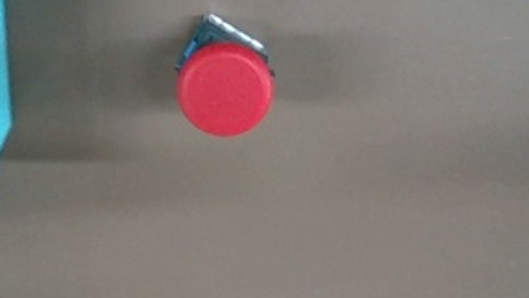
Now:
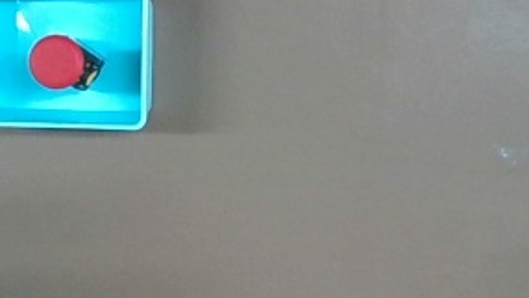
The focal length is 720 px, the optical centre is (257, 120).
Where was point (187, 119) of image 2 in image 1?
[72, 139]
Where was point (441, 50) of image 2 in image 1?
[475, 29]
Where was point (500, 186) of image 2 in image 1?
out of view
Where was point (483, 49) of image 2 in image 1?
out of view
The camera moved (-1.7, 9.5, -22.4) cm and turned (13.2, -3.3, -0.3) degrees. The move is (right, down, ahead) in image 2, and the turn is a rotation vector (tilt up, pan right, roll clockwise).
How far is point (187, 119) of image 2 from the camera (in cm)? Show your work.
Same point in image 1: (72, 139)
Lens distortion: small
Corrected for the turn = (72, 139) rotated by (-13.2, 3.3, 0.3) degrees = (110, 307)
Disparity in y = 307 - 119 = 188 px
Pixels from centre = 307 - 120 = 187 px
Depth = (focal length * move down - pixels from centre * move ahead) / disparity = (720 * 9.5 - 187 * (-22.4)) / 188 = (6840 - (-4188.8)) / 188 = 11028.8 / 188 = 58.7 cm
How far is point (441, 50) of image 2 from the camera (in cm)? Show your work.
Same point in image 1: (475, 29)
Lens distortion: small
Corrected for the turn = (475, 29) rotated by (-13.2, 3.3, 0.3) degrees = (521, 197)
Disparity in y = 197 - 50 = 147 px
Pixels from centre = 197 - 120 = 77 px
Depth = (focal length * move down - pixels from centre * move ahead) / disparity = (720 * 9.5 - 77 * (-22.4)) / 147 = (6840 - (-1724.8)) / 147 = 8564.8 / 147 = 58.3 cm
